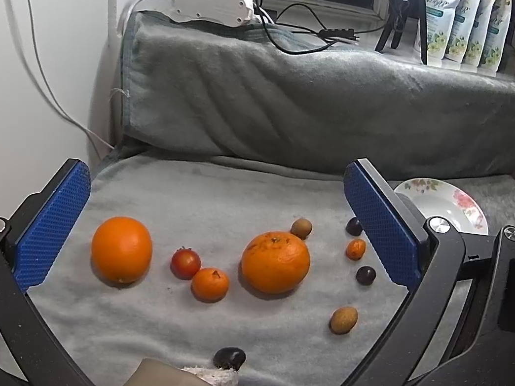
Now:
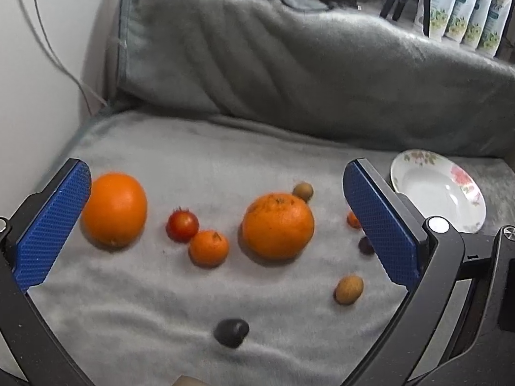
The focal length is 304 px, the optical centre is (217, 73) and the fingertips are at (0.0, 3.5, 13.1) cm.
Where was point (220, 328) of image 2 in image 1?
[218, 356]
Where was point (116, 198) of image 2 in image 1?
[123, 240]
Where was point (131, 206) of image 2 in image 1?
[138, 247]
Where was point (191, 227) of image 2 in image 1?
[193, 265]
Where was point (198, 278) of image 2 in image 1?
[201, 312]
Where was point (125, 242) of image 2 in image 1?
[132, 280]
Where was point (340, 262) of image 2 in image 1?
[338, 293]
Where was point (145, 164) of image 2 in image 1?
[151, 207]
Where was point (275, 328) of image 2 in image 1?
[272, 356]
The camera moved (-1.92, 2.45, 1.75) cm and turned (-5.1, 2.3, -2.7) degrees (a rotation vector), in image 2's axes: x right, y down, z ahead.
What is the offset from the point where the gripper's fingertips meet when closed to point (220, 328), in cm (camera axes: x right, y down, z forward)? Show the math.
In image 1: (218, 356)
Lens distortion: too large to triangulate
Depth by eye: about 17.6 cm
Right of the camera: about 0.2 cm
Down from the camera: about 20.2 cm
Offset = (right, down, depth) - fingertips = (0.2, 20.2, 17.6) - (0.0, 3.5, 13.1) = (0.2, 16.7, 4.5) cm
Between the fingers? no
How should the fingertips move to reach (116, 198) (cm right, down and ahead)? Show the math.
In image 1: (123, 240)
Lens distortion: too large to triangulate
Depth by eye: about 24.6 cm
Right of the camera: about -9.1 cm
Down from the camera: about 11.3 cm
Offset = (right, down, depth) - fingertips = (-9.1, 11.3, 24.6) - (0.0, 3.5, 13.1) = (-9.1, 7.8, 11.5) cm
Between the fingers? no
